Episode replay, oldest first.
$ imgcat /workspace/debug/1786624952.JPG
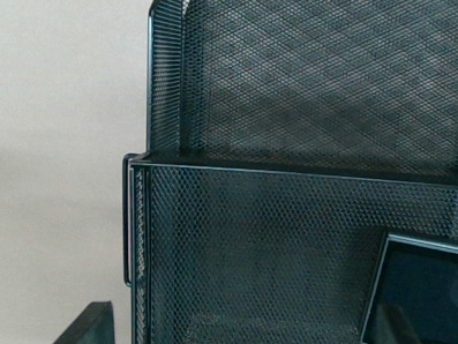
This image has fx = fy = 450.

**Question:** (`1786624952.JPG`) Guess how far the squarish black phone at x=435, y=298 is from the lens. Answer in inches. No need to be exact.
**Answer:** 11 in

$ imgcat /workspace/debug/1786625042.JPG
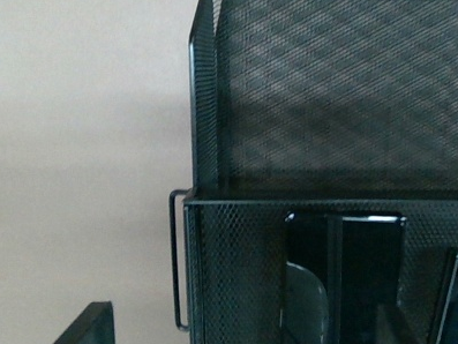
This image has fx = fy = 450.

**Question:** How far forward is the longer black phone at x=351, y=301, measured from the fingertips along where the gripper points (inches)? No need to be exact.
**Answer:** 4 in

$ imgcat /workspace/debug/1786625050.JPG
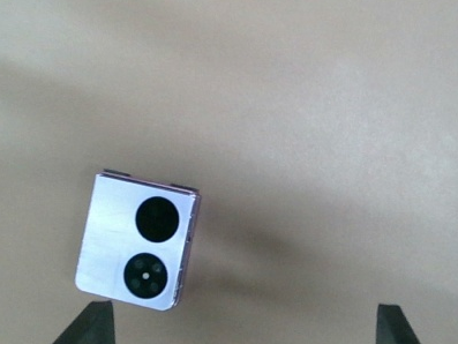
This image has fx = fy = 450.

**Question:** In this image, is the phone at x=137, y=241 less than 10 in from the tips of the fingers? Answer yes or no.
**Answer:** yes

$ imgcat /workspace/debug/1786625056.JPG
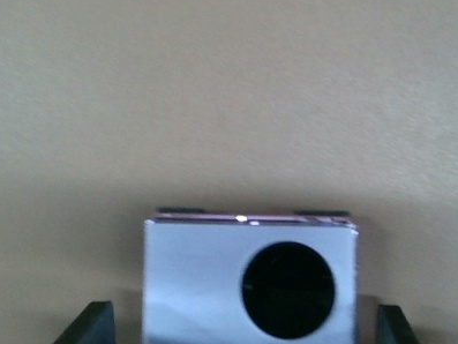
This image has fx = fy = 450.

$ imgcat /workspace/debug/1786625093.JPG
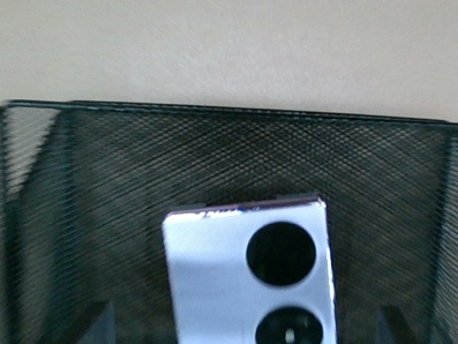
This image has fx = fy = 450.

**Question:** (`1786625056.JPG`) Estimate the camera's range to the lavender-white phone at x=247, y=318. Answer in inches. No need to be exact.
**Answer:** 6 in

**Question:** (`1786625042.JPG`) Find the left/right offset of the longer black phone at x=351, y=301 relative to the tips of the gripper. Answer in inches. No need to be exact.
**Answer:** 2 in to the right

